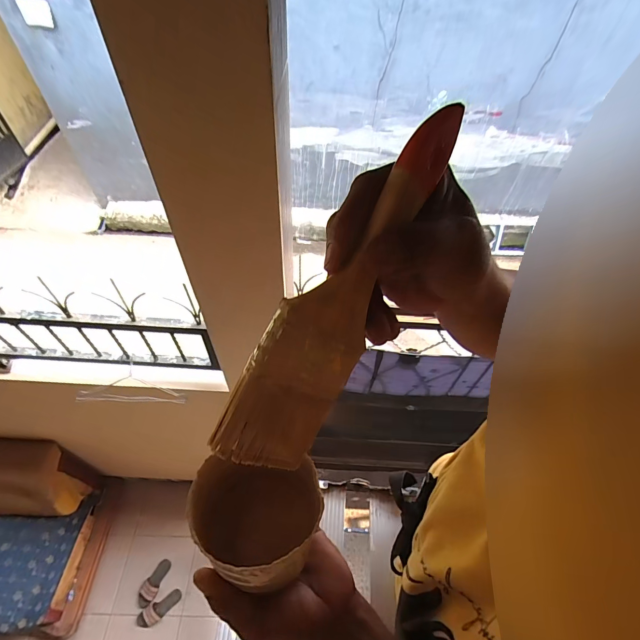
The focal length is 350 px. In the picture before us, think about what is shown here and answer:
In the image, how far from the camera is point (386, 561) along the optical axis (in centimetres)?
49.8

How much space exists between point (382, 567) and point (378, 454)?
73.96 inches

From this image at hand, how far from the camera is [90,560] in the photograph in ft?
6.447

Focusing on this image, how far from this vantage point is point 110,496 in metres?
2.131

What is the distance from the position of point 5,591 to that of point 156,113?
239.7cm

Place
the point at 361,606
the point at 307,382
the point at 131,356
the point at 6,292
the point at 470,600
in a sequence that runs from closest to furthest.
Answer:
the point at 307,382
the point at 470,600
the point at 361,606
the point at 6,292
the point at 131,356

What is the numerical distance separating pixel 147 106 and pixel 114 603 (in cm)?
260.6

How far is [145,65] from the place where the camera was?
1.479 ft

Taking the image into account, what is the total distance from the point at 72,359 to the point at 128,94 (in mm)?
1090

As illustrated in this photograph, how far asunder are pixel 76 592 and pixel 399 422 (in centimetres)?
200.4

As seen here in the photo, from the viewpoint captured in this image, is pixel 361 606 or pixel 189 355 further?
pixel 189 355

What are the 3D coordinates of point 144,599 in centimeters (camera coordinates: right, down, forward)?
(-99.0, 157.9, 191.4)

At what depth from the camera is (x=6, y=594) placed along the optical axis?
1.670m

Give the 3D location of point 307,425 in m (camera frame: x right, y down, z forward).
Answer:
(-0.007, 0.060, 0.194)

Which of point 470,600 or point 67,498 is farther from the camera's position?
point 67,498

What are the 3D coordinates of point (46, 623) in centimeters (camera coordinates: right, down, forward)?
(-142.0, 158.2, 176.0)

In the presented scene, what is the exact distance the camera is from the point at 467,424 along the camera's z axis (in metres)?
1.894

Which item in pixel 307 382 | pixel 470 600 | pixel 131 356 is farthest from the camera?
pixel 131 356

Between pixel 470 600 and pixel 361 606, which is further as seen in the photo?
pixel 361 606

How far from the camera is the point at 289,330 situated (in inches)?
6.61

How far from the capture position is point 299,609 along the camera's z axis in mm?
278

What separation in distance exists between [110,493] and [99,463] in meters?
0.247

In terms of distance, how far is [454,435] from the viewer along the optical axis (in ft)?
6.428
